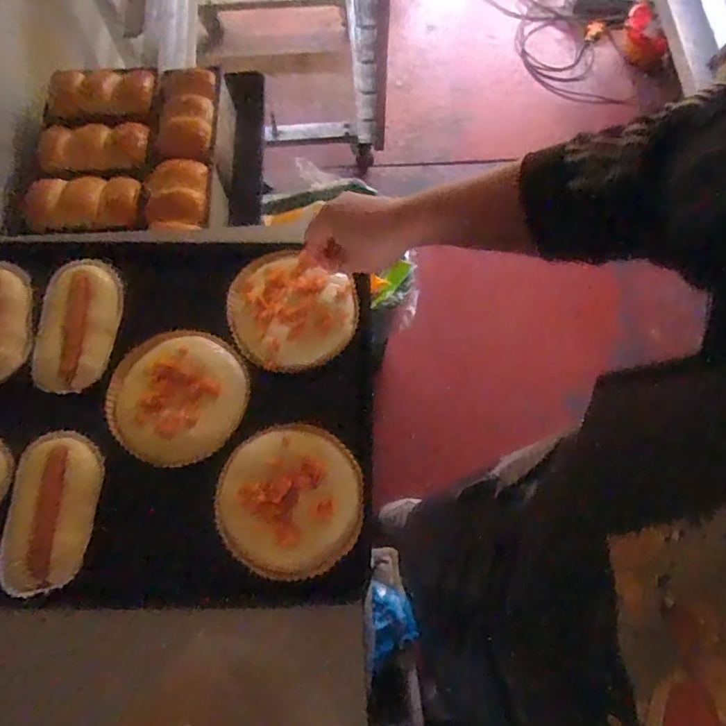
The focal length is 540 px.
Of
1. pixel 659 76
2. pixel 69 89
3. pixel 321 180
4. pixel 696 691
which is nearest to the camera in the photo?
pixel 696 691

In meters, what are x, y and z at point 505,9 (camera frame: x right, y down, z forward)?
(0.566, -1.404, 2.153)

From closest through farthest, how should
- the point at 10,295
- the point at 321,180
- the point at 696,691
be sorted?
the point at 696,691, the point at 10,295, the point at 321,180

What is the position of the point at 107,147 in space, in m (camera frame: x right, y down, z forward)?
(-0.455, -0.384, 0.966)

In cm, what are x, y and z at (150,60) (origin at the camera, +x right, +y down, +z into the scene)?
(-53.2, -75.8, 136.1)

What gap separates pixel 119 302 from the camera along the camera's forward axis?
25.26 inches

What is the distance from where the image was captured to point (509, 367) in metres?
1.44

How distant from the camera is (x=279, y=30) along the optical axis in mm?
2096

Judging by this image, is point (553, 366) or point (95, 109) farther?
point (553, 366)

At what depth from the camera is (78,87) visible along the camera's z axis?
99.1 cm

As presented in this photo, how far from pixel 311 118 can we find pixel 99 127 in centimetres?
119.9

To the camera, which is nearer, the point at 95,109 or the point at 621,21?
the point at 95,109

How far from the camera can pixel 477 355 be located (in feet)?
4.68

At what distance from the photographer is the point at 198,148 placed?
979 millimetres

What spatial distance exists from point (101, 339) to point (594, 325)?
1120mm

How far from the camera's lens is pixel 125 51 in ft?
4.42

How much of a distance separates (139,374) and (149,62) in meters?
1.12

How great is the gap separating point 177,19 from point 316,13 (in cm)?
60.6

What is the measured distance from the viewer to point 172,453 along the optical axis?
567mm

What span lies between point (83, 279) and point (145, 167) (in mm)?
454

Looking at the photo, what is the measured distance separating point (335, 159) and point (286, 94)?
0.37 meters

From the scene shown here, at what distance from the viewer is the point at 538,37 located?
6.840 ft

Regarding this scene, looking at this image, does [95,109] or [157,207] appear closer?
[157,207]
